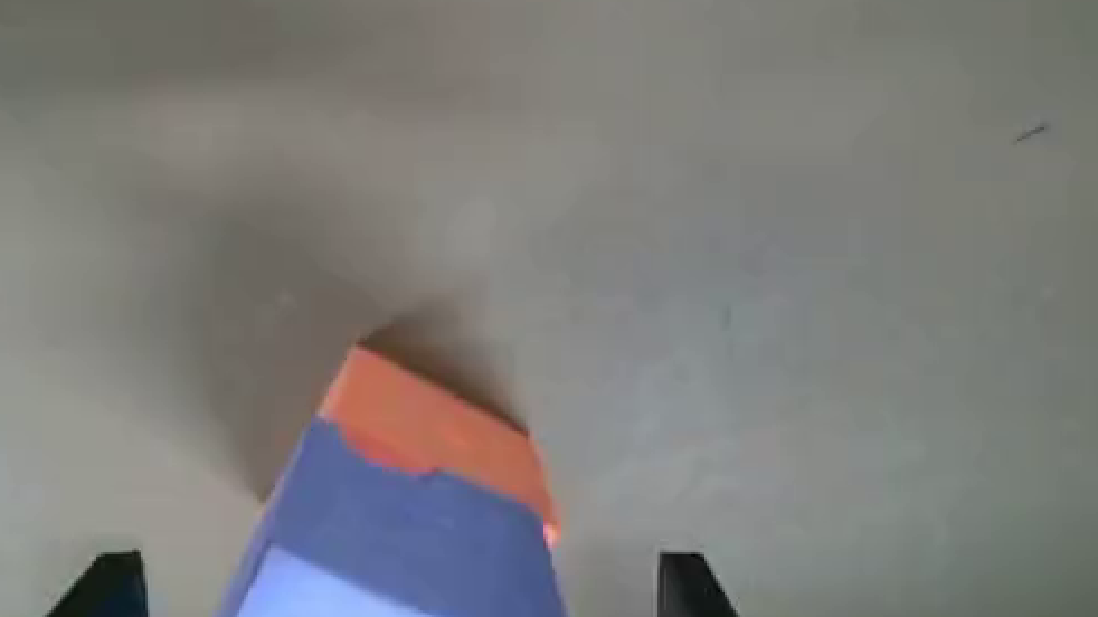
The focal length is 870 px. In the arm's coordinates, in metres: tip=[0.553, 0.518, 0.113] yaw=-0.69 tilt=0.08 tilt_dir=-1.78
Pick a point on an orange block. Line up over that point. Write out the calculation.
Orange block: at (432, 419)
Going straight down, the gripper lands at: (409, 559)
Error right in the picture ≈ 0.005 m
Error up in the picture ≈ -0.003 m
Picture right, in the arm's axes = (cos(yaw), sin(yaw)) = (cos(-0.69), sin(-0.69)) = (0.771, -0.637)
Picture up, in the arm's axes = (-sin(yaw), cos(yaw)) = (0.637, 0.771)
Move = error right · picture right + error up · picture up = 0.005 · (0.771, -0.637) + (-0.003) · (0.637, 0.771) = (0.002, -0.005) m
Goal = tip + move = (0.553, 0.518) + (0.002, -0.005) = (0.555, 0.513) m
Distance to move = √(0.002² + (-0.005)²) = 0.005 m
Lined up before the move (within 0.02 m)? 0.005 < 0.02, so yes
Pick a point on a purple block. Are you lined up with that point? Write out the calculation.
Purple block: at (390, 611)
Going straight down, the gripper lands at: (409, 559)
Error right in the picture ≈ -0.003 m
Error up in the picture ≈ 0.002 m
Picture right, in the arm's axes = (cos(yaw), sin(yaw)) = (cos(-0.69), sin(-0.69)) = (0.771, -0.637)
Picture up, in the arm's axes = (-sin(yaw), cos(yaw)) = (0.637, 0.771)
Move = error right · picture right + error up · picture up = -0.003 · (0.771, -0.637) + 0.002 · (0.637, 0.771) = (-0.001, 0.003) m
Goal = tip + move = (0.553, 0.518) + (-0.001, 0.003) = (0.552, 0.521) m
Distance to move = √((-0.001)² + 0.003²) = 0.003 m
Lined up (within 0.02 m)? 0.003 < 0.02, so yes
